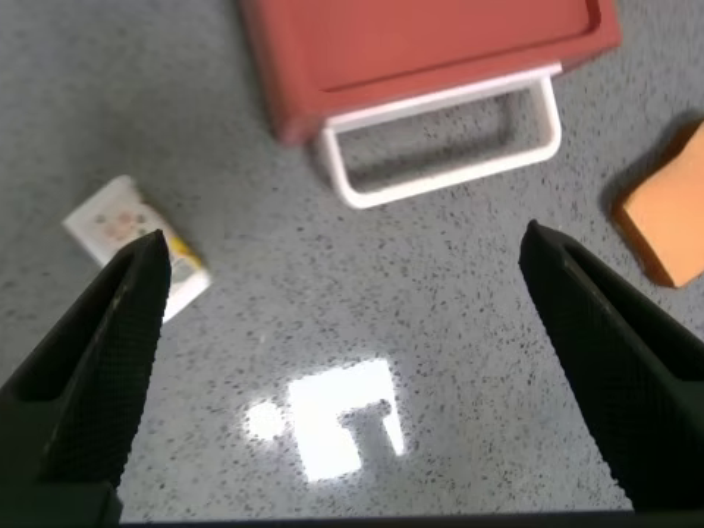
[request] More than 0.2 m between the camera and the point at (536, 481)?
[A] No
[B] Yes
[reply] B
[request] what's the real distance the point at (116, 346) to the drawer seen at (423, 53)
[A] 0.33 m
[B] 0.23 m
[reply] B
[request] Give me the range from the camera to the drawer seen at (423, 53).
[A] 0.55 m
[B] 0.26 m
[reply] B
[request] is the point at (44, 421) more distant from the lens than the point at (383, 385)
[A] No
[B] Yes
[reply] A
